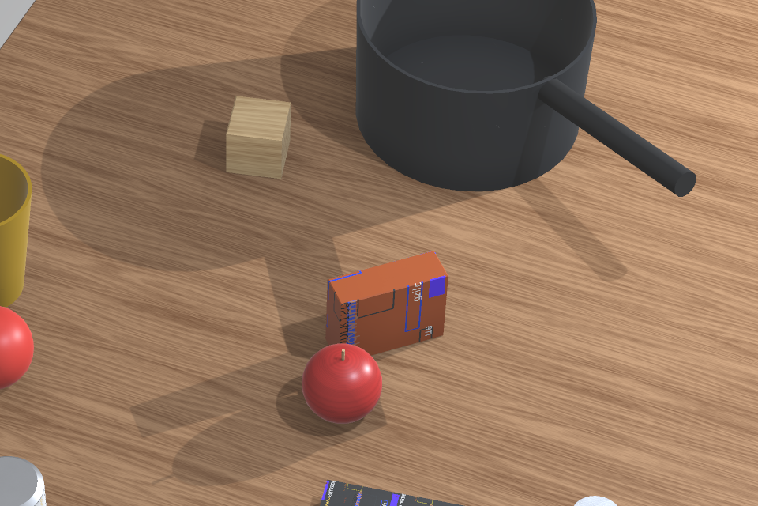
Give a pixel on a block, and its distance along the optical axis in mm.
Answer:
[258, 137], 2079 mm

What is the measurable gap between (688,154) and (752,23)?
0.185m

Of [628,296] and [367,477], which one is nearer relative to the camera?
[367,477]

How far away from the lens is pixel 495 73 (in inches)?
86.77

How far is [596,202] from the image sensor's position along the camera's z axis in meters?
2.107

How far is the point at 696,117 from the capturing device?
2182mm

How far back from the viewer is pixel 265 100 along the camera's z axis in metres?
2.108

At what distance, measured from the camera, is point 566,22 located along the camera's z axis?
216.6 cm

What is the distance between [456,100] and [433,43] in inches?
8.12

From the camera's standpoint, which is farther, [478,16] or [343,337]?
[478,16]

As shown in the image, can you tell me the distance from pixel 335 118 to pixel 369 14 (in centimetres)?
9.4

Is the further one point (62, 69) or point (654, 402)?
point (62, 69)

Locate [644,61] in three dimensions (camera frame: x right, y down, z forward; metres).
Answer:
(0.235, -0.169, 2.229)

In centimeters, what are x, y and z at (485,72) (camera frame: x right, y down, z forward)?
(9.4, -15.8, 220.5)

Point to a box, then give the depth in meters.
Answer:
(388, 304), 1.944 meters

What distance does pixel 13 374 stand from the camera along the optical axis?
1.915m

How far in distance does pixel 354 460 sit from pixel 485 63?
457mm

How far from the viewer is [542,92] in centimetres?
203.6

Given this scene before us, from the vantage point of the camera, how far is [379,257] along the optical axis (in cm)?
205.4
